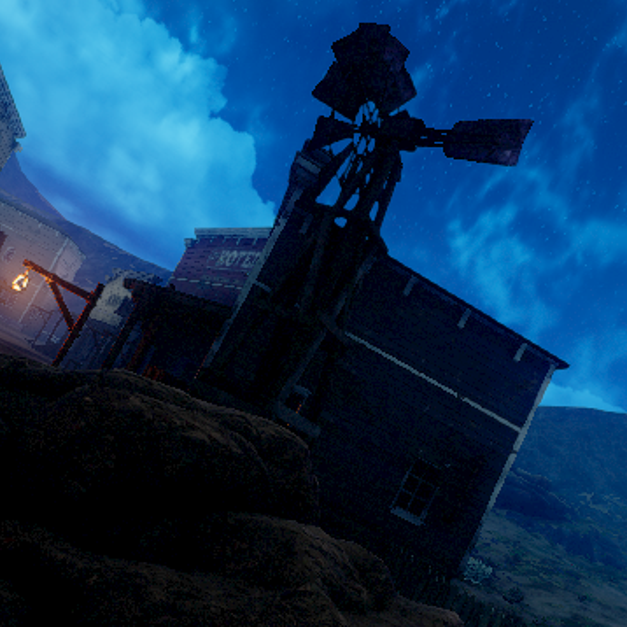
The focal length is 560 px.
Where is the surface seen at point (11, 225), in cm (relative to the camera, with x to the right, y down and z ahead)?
(-3053, -841, 6075)

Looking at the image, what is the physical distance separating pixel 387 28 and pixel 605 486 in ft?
208

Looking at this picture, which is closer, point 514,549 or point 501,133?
point 501,133

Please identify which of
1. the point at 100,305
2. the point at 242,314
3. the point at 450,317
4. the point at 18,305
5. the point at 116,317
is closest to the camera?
the point at 242,314

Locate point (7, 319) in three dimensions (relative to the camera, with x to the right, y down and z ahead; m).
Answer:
(-35.69, 1.28, 68.36)

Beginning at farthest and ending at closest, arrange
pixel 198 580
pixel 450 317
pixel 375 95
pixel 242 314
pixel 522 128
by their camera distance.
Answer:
pixel 450 317
pixel 242 314
pixel 375 95
pixel 522 128
pixel 198 580

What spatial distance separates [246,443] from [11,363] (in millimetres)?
1688

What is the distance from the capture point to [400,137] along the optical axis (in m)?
8.88

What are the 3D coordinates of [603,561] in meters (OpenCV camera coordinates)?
(23.30, 19.82, 41.25)

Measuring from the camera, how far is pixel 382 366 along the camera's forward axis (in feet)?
44.9

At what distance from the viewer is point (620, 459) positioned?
64.5 metres

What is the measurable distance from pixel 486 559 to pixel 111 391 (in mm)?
35540

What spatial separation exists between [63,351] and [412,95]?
8.99 meters

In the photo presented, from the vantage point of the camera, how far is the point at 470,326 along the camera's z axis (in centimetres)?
1428

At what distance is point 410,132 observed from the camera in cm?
888

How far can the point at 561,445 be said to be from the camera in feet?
215

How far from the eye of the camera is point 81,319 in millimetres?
13051

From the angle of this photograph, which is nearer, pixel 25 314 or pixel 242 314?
pixel 242 314

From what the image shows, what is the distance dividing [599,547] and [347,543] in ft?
165

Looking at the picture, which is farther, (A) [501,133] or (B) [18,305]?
(B) [18,305]

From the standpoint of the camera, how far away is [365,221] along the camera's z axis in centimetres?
814

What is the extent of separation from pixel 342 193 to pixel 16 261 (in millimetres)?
59931

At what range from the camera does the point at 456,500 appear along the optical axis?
1349 cm
